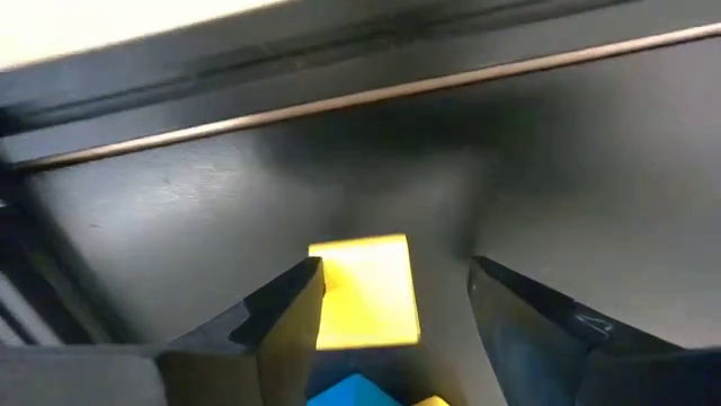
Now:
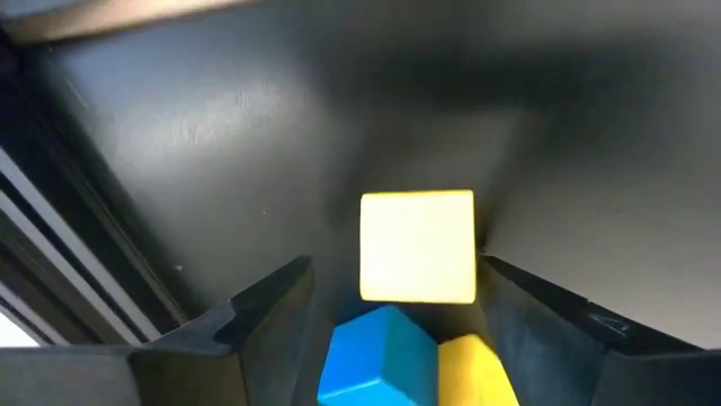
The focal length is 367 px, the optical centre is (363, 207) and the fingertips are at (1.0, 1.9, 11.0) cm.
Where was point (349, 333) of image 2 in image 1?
[321, 405]
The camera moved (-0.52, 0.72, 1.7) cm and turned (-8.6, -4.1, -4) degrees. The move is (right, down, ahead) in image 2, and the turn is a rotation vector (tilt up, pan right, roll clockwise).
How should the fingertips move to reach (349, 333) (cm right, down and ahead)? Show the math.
In image 1: (321, 405)
Lens distortion: small
With the camera's turn undone = (321, 405) rotated by (8.6, 4.1, 4) degrees = (338, 336)
Parallax in x = 338 - 349 = -11 px
Pixels from centre = 338 - 363 = -25 px
Depth = (focal length * move right - pixels from centre * move ahead) / parallax = (367 * (-0.52) - (-25) * 1.7) / (-11) = (-190.84 - (-42.5)) / (-11) = -148.34 / (-11) = 13.5 cm
Right of the camera = (x - centre x) * depth / focal length = (349 - 363) * 13.5 / 367 = -0.5 cm
Down from the camera = (y - centre y) * depth / focal length = (333 - 207) * 13.5 / 367 = 4.6 cm
Offset = (right, down, depth) - fingertips = (-0.5, 4.6, 13.5) - (1.0, 1.9, 11.0) = (-1.5, 2.7, 2.5) cm
Is that point where the fingertips would close? no
